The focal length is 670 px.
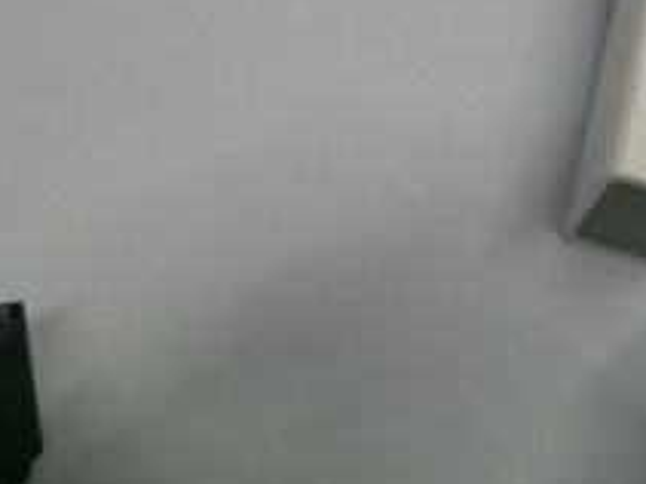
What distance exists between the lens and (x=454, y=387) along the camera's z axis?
0.104 metres

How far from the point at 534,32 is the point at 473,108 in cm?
2.5

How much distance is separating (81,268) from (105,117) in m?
0.032

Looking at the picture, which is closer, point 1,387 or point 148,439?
point 1,387

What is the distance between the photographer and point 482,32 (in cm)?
13.9

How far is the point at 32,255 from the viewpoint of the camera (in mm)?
114

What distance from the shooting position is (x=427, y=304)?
11.0cm

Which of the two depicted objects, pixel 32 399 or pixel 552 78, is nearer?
pixel 32 399

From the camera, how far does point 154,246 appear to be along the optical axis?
0.115 m

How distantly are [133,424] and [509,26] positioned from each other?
10.7 centimetres

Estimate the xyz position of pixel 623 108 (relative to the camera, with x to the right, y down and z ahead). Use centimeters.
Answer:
(4.6, -2.0, 10.5)

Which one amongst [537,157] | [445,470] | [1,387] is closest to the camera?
[1,387]

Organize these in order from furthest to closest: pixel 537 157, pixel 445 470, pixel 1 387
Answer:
pixel 537 157, pixel 445 470, pixel 1 387

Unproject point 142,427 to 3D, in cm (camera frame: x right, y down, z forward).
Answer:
(-2.8, 2.9, 10.0)

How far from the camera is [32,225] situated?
0.116 meters

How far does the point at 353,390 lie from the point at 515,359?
0.026 m

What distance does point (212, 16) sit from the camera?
0.141m

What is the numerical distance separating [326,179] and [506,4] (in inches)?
2.28

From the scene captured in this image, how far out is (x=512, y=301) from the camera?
0.363 ft

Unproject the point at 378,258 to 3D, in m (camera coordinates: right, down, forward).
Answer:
(0.009, 0.003, 0.114)

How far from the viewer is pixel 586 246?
0.116 metres

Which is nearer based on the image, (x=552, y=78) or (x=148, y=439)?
(x=148, y=439)
